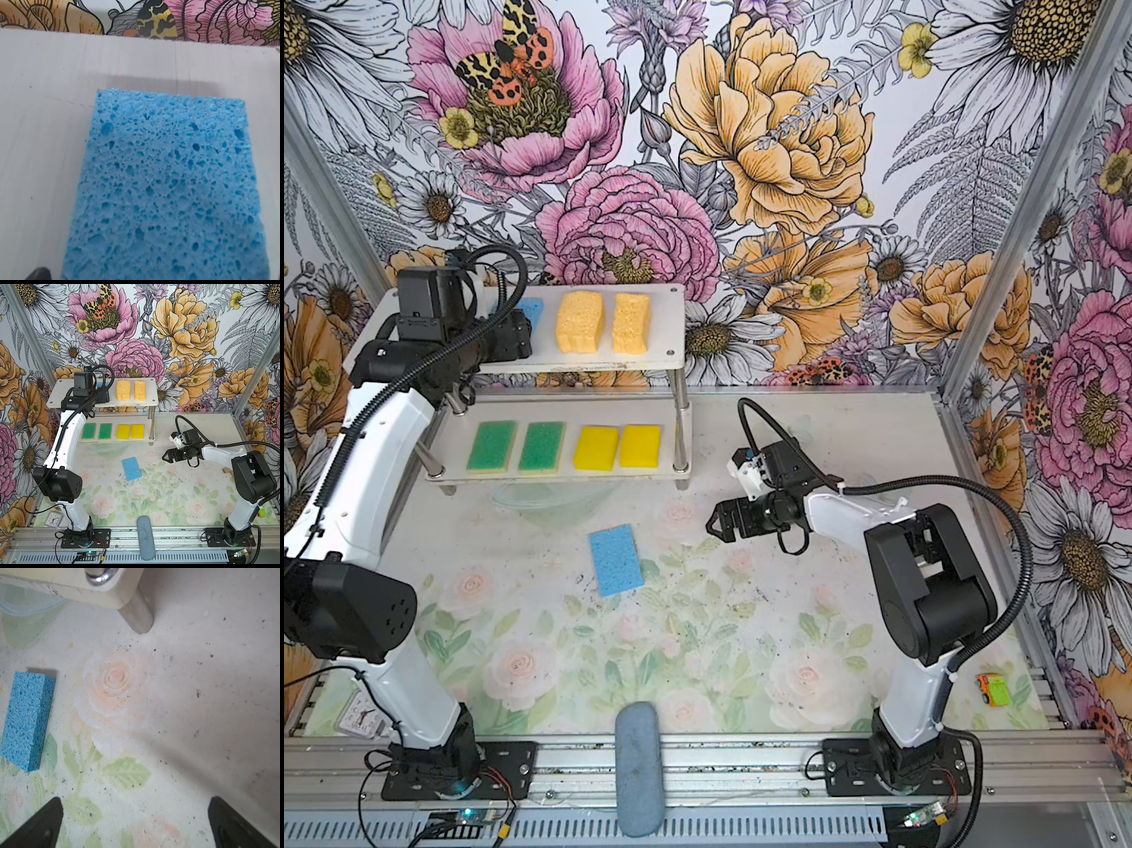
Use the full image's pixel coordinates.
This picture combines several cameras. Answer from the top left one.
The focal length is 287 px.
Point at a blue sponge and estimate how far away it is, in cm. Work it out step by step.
Location: (167, 229)
Edges: (69, 237), (265, 237)
Apparent span = 265 − 69 = 196 px
True span ≈ 7.3 cm
Distance = focal length × true span ÷ apparent span = 287 × 7.3 ÷ 196 = 10.7 cm
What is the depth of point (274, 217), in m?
0.13
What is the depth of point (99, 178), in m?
0.12
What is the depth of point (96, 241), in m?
0.10
